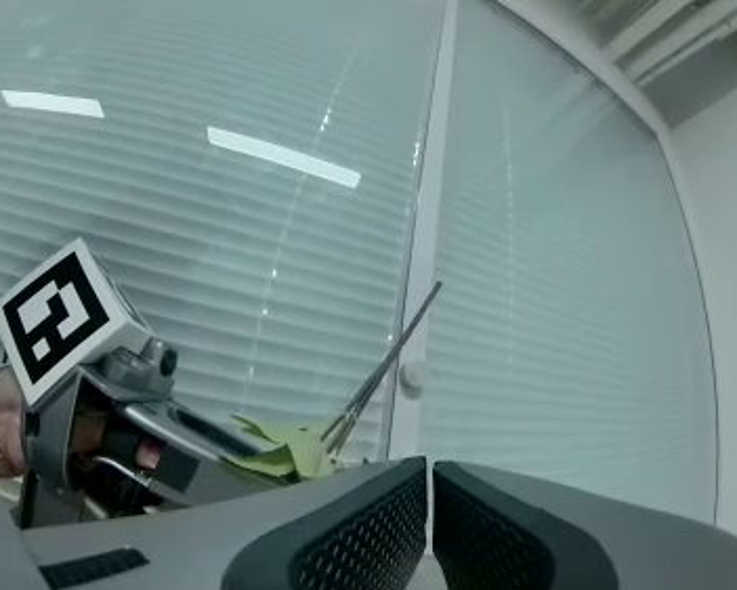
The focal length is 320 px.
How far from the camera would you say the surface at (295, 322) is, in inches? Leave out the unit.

14.1

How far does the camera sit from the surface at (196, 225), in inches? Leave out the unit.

13.9

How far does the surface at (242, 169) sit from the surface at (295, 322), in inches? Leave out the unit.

8.1

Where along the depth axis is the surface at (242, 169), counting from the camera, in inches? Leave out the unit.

15.2

